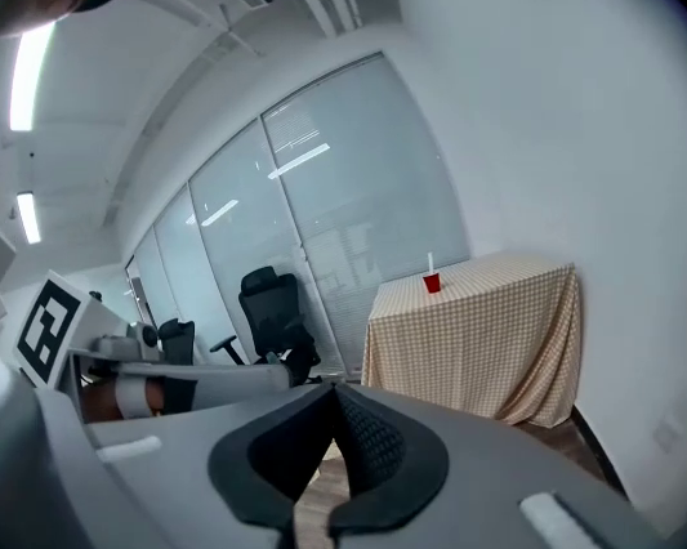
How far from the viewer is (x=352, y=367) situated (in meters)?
1.475

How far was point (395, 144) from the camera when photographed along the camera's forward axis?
3.655 ft

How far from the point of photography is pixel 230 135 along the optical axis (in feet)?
4.731

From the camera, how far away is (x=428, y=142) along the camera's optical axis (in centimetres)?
104.8

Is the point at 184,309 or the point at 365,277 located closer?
the point at 365,277

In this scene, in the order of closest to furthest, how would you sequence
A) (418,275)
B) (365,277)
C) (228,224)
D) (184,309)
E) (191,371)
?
(191,371)
(418,275)
(365,277)
(228,224)
(184,309)

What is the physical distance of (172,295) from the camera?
7.101 ft

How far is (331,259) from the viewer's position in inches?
54.17

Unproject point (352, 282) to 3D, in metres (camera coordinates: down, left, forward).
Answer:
(0.058, -0.063, 1.359)

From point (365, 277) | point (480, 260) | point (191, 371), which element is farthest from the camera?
point (365, 277)

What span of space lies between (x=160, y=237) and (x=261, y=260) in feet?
6.350

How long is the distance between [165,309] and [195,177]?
6.744 feet

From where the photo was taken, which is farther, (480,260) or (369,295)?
(369,295)

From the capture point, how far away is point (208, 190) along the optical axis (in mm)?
1643

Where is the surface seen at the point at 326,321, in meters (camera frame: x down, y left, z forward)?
(0.360, 0.128, 1.457)

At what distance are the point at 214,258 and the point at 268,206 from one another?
841 millimetres

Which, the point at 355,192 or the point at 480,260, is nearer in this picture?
the point at 480,260

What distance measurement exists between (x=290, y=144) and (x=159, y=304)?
3.114 metres

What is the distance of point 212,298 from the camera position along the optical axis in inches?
72.81

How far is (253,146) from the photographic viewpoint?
1415 mm

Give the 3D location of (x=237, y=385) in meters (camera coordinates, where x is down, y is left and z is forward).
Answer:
(0.059, 0.056, 0.086)

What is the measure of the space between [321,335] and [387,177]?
1.236 m

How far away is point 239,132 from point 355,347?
2.127 metres
